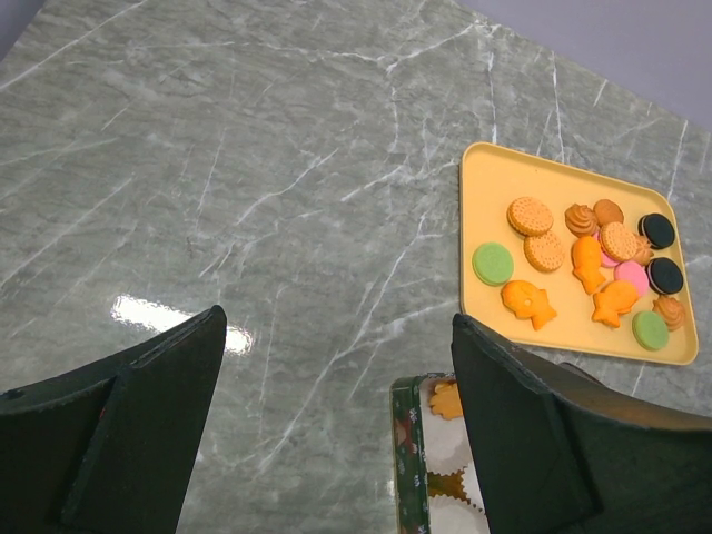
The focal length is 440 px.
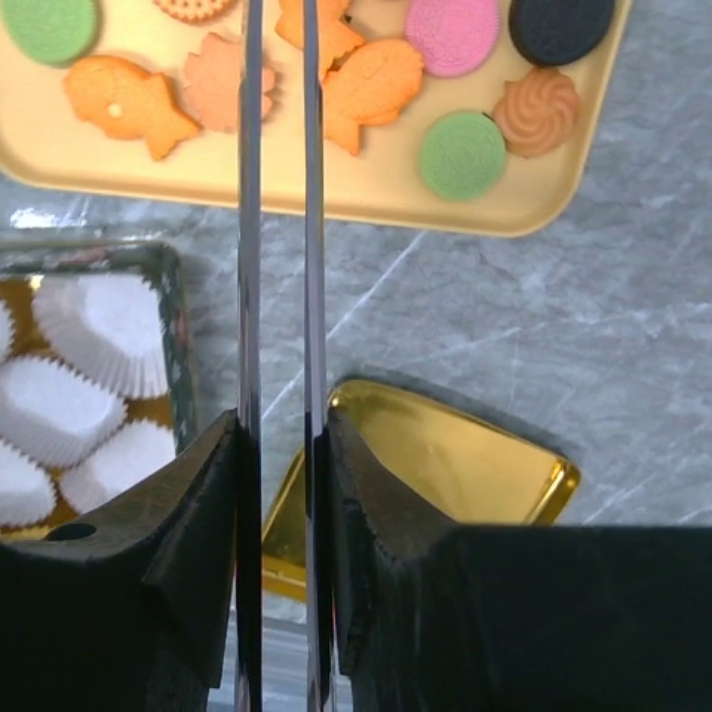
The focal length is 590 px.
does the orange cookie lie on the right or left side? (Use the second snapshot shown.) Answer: left
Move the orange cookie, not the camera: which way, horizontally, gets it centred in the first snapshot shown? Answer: left
